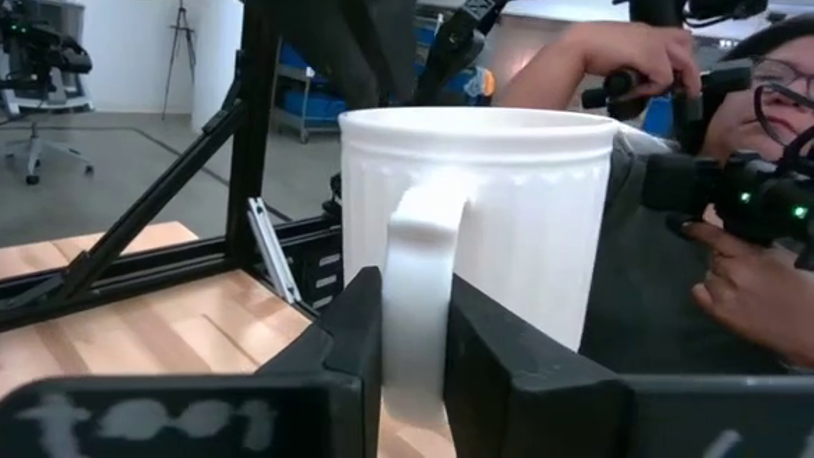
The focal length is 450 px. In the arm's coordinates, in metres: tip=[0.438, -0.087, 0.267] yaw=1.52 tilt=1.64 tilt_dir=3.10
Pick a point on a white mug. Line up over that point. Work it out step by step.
White mug: pixel (474, 180)
Where the gripper would land: (411, 289)
Error right in the picture ~ 0.011 m
Error up in the picture ~ 0.005 m
Picture right, in the arm's axes = (cos(yaw), sin(yaw)) = (cos(1.52), sin(1.52)) = (0.051, 0.999)
Picture up, in the arm's axes = (-sin(yaw), cos(yaw)) = (-0.999, 0.051)
Move = error right * picture right + error up * picture up = 0.011 * (0.051, 0.999) + 0.005 * (-0.999, 0.051) = (-0.004, 0.011) m
New position = tip + move = (0.438, -0.087) + (-0.004, 0.011) = (0.434, -0.076) m
Length of the move = sqrt((-0.004)**2 + 0.011**2) = 0.012 m
Lined up to begin with (within 0.02 m)? 0.012 < 0.02, so yes
